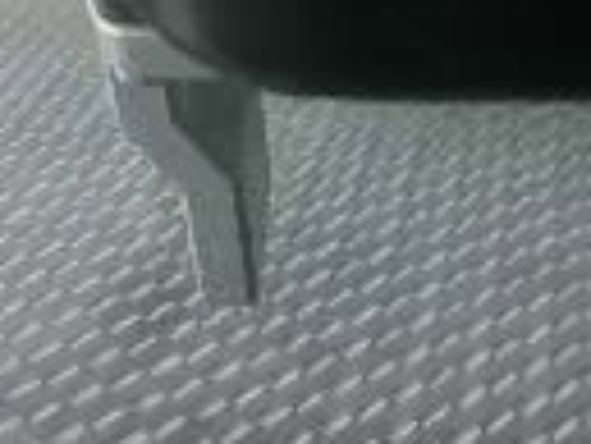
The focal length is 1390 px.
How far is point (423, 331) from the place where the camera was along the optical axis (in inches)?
18.80

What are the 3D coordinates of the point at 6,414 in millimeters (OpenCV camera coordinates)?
(-89, 60, 441)

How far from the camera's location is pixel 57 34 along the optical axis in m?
0.694

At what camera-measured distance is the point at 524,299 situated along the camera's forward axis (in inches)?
19.46

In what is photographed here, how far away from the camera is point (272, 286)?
0.502 m

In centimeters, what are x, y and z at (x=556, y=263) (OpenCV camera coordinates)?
(9.8, 1.6, 51.7)

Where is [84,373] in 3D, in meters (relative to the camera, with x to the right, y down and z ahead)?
(-0.068, 0.049, 0.457)

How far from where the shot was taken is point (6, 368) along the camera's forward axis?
1.512ft

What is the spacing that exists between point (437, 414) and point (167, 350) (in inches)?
3.71

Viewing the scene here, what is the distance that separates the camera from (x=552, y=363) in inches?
18.18

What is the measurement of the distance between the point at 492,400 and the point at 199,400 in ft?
0.307

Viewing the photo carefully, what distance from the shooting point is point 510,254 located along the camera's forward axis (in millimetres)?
521

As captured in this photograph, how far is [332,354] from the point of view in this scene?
46.6 cm

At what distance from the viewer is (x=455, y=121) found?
617mm
